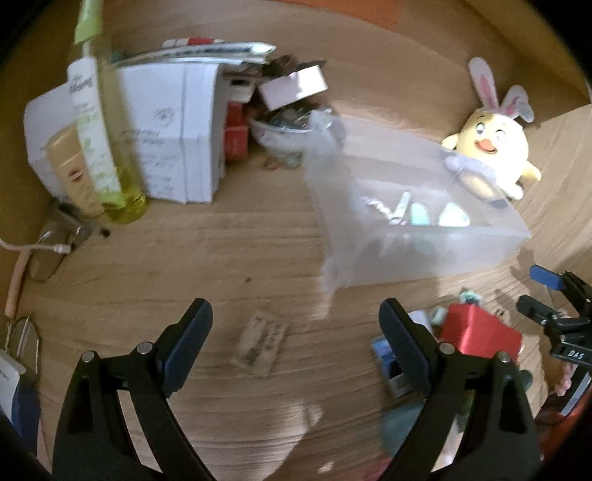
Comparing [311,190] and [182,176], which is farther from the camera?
[311,190]

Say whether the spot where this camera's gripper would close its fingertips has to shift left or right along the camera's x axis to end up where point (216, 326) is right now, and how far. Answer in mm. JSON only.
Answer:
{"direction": "left", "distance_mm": 53}

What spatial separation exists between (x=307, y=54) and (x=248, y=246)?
0.269 meters

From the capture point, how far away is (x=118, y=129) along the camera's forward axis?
0.126m

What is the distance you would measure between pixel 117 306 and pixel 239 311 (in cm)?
9.9

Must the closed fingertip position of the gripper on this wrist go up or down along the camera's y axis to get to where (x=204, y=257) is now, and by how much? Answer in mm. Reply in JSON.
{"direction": "up", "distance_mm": 21}

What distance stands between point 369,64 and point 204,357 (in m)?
0.397

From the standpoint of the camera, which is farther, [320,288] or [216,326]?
[320,288]

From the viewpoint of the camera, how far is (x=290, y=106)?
0.757 feet

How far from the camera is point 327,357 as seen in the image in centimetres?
13.5

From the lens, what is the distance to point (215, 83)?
0.416 ft

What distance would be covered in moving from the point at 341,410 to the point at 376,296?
9.3 cm

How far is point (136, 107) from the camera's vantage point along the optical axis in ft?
0.408

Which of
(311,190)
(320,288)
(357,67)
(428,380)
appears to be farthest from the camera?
(357,67)

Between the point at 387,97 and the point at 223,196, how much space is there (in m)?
0.302

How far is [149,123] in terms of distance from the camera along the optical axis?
0.454 ft

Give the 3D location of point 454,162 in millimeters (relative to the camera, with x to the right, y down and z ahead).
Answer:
(236, -115, 263)

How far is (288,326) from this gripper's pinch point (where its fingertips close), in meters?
0.030

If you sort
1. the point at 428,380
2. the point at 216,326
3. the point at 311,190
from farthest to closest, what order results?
1. the point at 311,190
2. the point at 216,326
3. the point at 428,380

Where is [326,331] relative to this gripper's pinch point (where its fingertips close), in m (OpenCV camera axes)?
(0.021, 0.029, 0.017)

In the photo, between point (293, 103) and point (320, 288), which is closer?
point (320, 288)

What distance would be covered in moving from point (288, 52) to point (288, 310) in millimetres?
311

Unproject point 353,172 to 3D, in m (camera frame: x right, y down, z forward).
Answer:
(0.073, -0.084, 0.269)

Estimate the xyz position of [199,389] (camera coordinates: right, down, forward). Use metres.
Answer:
(-0.059, 0.092, 0.108)

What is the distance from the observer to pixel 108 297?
129 mm

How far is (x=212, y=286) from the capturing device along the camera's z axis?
156mm

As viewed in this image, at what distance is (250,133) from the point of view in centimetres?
25.4
